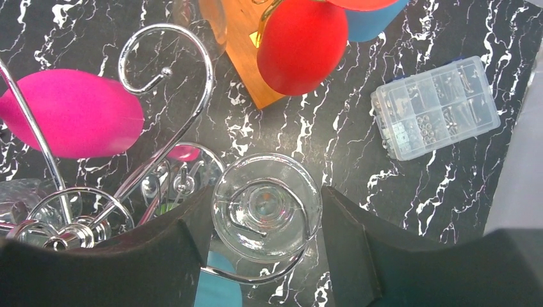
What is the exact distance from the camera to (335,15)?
0.675ft

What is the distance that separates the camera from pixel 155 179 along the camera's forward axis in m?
0.448

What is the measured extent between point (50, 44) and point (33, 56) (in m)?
0.033

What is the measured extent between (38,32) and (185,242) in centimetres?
54.7

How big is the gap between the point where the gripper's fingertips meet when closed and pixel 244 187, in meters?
0.015

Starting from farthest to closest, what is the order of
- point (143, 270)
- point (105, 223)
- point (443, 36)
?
point (443, 36) > point (105, 223) > point (143, 270)

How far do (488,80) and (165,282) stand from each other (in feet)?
2.200

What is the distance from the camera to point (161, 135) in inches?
18.35

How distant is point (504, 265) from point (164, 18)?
0.542 m

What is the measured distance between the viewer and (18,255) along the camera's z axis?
0.117 ft

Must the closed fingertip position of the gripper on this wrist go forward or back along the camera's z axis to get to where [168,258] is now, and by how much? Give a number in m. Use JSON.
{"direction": "back", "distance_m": 0.072}

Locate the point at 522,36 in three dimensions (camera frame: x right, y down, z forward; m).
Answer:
(0.496, -0.237, 0.544)

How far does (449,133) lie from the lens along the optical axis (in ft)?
1.566

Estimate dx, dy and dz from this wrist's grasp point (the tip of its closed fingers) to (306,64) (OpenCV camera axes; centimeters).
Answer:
(3.2, -9.8, 9.0)

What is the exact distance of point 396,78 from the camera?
1.626 ft

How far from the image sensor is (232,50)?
461 mm

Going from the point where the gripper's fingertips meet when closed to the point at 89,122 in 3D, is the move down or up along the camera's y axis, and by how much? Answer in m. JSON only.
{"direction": "up", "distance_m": 0.046}

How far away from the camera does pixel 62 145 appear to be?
0.717 ft

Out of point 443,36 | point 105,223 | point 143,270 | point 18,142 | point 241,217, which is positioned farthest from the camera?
point 443,36

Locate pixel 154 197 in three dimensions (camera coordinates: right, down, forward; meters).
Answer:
(-0.189, 0.067, 0.445)

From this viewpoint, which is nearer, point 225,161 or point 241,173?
point 241,173

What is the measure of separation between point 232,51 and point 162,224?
42.1 cm

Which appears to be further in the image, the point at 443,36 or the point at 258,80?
the point at 443,36

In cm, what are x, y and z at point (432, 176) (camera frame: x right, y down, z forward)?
(30.2, 3.7, 52.0)

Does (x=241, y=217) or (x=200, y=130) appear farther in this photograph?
(x=200, y=130)

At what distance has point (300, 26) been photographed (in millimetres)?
214

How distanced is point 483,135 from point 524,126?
91 millimetres
